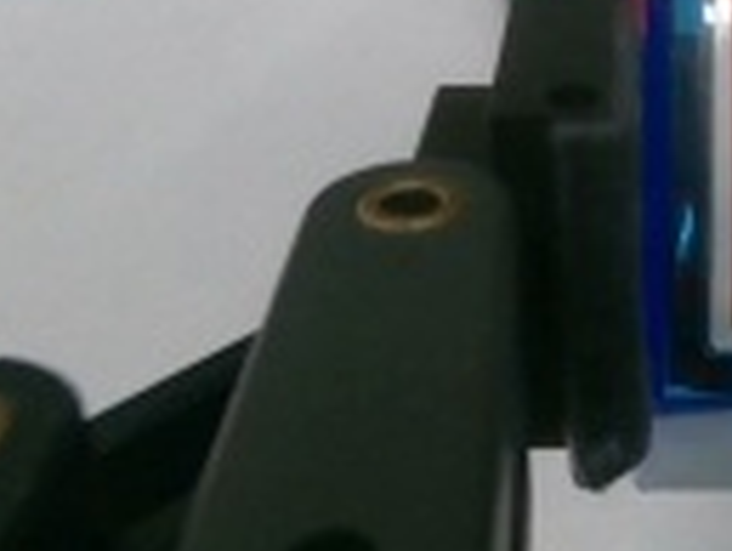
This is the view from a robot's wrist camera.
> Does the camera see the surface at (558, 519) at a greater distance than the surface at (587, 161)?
Yep
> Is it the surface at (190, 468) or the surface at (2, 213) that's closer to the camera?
The surface at (190, 468)
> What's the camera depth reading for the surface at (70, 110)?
10.4 inches
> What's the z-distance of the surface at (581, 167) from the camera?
3.3 inches
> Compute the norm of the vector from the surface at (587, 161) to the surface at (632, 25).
0.7 inches
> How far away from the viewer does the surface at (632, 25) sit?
3.7 inches
